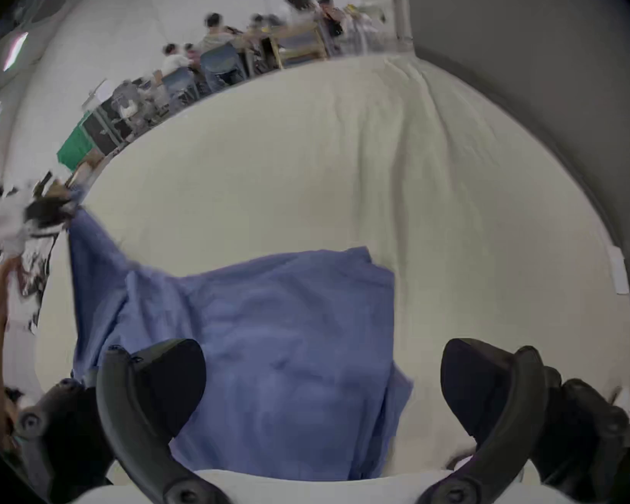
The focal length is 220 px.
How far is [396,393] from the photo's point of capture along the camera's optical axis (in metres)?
0.150

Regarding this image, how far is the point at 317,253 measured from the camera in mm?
235

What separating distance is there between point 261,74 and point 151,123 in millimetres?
2072

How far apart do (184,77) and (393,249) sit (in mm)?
3582

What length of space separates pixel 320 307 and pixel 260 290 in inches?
2.71

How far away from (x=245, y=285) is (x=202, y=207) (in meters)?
0.188

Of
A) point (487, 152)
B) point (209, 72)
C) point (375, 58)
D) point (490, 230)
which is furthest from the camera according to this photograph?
point (209, 72)

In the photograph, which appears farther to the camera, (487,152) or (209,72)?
(209,72)

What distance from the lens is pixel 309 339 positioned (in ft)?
0.628

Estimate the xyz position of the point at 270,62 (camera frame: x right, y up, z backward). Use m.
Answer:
(-0.815, 3.285, -2.791)

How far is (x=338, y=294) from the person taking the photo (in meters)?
0.206

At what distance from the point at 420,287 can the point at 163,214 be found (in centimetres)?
45.6

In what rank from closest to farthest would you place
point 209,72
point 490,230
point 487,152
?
point 490,230, point 487,152, point 209,72

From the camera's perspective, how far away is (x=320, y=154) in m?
0.321

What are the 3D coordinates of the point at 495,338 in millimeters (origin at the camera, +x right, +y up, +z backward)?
(162, -81, -143)

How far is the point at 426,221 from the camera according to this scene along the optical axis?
219 mm

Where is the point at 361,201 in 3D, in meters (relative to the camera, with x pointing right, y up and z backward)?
(0.056, 0.061, -0.255)

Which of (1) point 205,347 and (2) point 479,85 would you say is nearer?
(1) point 205,347

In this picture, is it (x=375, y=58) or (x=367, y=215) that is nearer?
(x=367, y=215)

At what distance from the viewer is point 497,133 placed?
0.845 feet

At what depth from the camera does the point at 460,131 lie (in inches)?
10.94

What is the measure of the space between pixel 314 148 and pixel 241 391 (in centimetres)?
35.3

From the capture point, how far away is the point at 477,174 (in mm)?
231
